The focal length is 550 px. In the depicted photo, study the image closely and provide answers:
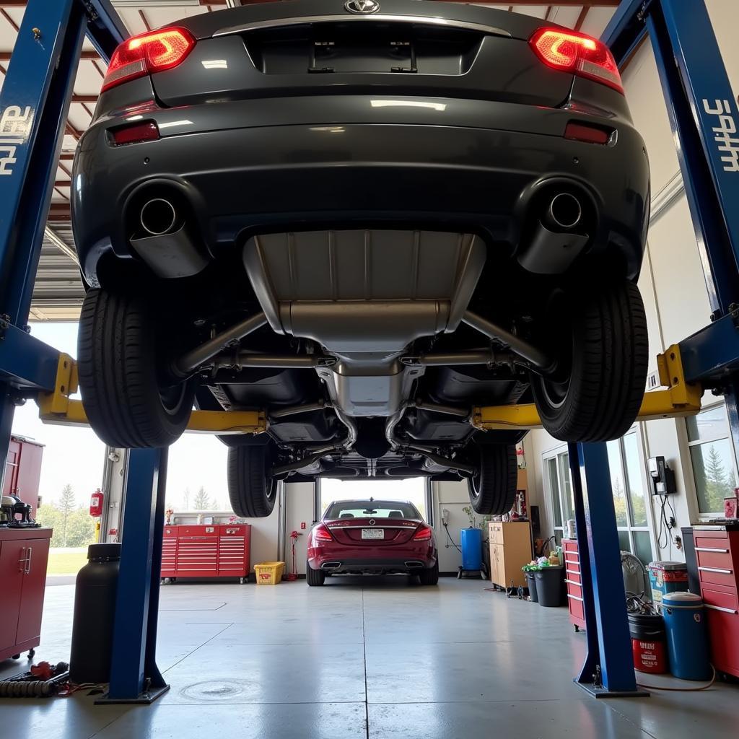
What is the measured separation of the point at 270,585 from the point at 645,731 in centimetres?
697

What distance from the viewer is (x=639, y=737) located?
2.38 metres

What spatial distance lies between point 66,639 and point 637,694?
15.1 ft

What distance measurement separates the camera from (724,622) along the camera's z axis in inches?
138

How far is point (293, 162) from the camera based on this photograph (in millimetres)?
1053

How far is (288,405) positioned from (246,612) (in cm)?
422

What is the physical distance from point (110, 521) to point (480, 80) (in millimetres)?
10612

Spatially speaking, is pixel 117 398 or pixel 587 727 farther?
pixel 587 727

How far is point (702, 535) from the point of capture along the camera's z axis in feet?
12.5

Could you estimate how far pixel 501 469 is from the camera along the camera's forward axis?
351 cm

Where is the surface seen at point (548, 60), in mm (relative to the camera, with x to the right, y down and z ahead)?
(376, -650, 1164)

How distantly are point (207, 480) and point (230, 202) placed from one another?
10021 millimetres

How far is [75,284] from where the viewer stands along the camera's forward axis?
9.99 meters

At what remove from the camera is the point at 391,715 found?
2.59 m

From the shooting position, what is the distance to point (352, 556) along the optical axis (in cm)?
632

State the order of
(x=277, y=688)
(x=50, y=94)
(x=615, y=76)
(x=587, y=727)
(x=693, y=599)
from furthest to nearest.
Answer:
(x=693, y=599) > (x=277, y=688) > (x=587, y=727) > (x=50, y=94) > (x=615, y=76)

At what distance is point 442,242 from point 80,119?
7.76m

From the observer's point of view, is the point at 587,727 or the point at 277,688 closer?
the point at 587,727

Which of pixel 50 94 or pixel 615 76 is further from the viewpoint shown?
pixel 50 94

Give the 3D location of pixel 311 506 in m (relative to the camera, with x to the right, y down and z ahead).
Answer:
(-1.06, 2.51, 10.07)

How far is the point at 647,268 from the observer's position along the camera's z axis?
5695 millimetres

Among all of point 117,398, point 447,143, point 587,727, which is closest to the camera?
point 447,143

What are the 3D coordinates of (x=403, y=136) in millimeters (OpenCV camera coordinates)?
(64, -446, 1057)
